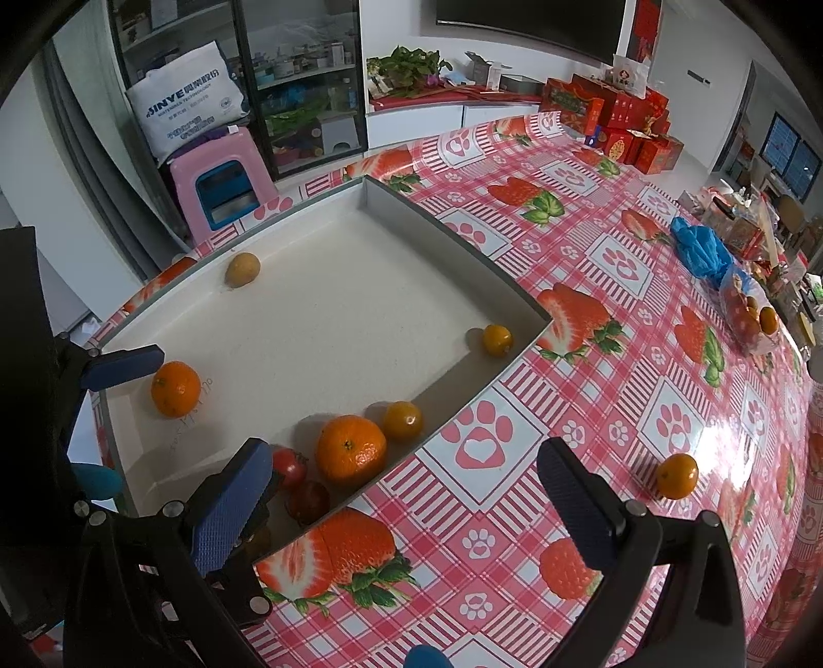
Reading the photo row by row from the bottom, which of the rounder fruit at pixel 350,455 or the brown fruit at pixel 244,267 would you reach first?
the rounder fruit
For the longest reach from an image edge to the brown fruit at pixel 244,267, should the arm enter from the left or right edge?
right
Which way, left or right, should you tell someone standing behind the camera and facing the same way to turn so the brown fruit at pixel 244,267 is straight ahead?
left
